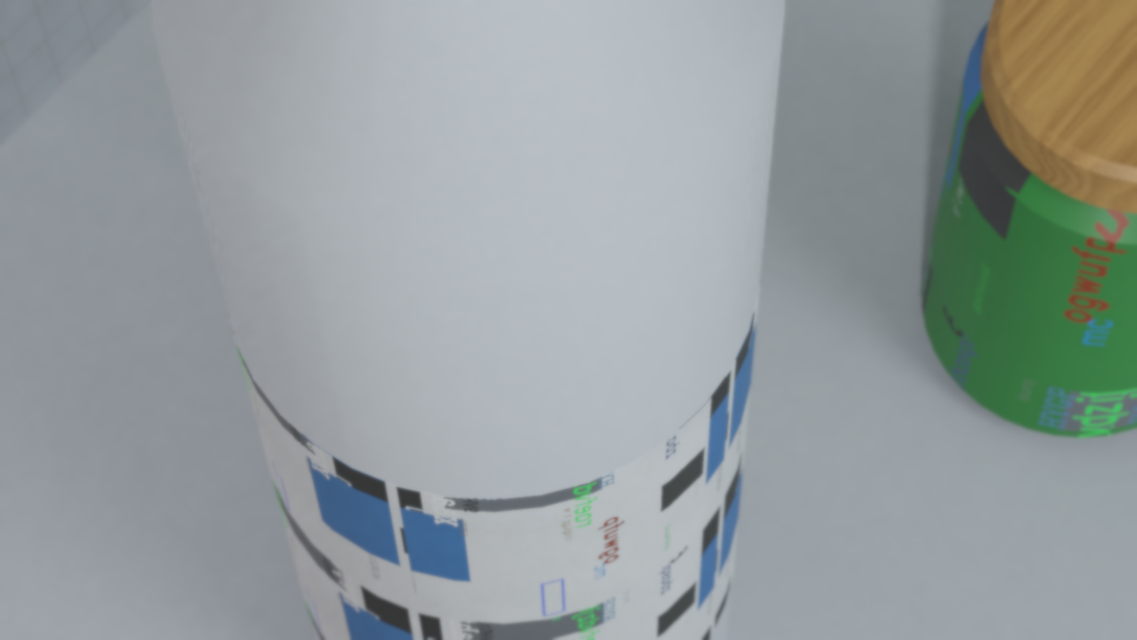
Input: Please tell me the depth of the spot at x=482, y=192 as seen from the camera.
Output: 13.7in.
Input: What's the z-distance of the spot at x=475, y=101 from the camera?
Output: It's roughly 13.4in from the lens.
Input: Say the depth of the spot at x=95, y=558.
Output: Estimated at 23.0in.
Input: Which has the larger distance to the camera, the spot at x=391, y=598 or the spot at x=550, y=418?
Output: It's the spot at x=391, y=598.
